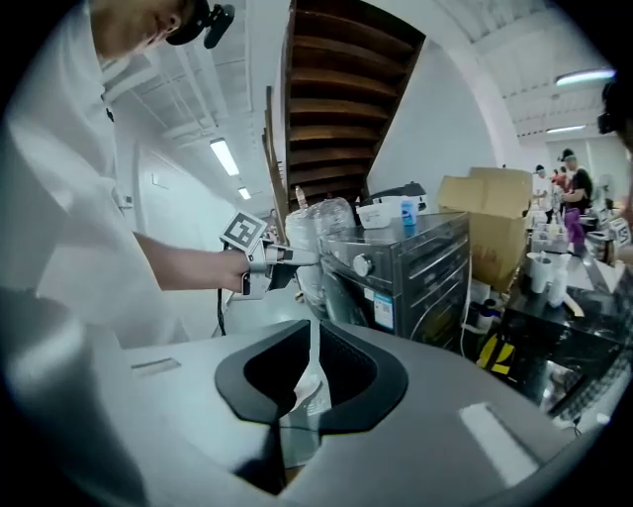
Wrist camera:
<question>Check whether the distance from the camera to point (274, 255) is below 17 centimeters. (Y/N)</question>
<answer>N</answer>
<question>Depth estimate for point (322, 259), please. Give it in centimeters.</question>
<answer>82.0 centimeters</answer>
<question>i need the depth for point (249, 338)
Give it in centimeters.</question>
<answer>7.1 centimeters</answer>
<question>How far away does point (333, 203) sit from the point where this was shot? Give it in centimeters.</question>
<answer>121.9 centimeters</answer>
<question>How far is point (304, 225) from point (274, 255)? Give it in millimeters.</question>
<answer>979 millimeters</answer>
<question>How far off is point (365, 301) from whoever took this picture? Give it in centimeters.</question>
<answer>46.5 centimeters</answer>
